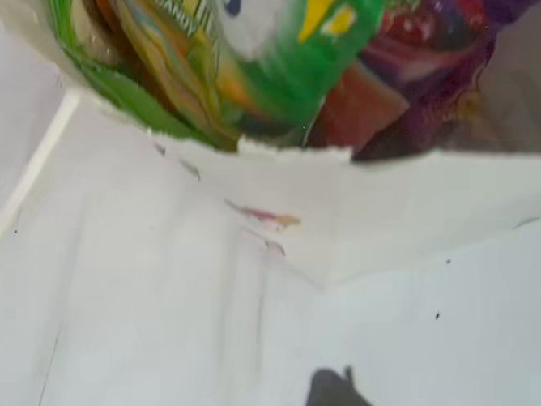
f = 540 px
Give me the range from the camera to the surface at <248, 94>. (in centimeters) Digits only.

16.9

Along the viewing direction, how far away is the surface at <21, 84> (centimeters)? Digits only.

38.9

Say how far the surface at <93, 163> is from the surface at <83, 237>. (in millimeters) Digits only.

51

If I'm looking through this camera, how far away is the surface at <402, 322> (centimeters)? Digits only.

39.1

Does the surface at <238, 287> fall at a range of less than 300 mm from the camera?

No

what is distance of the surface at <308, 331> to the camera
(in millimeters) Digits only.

381

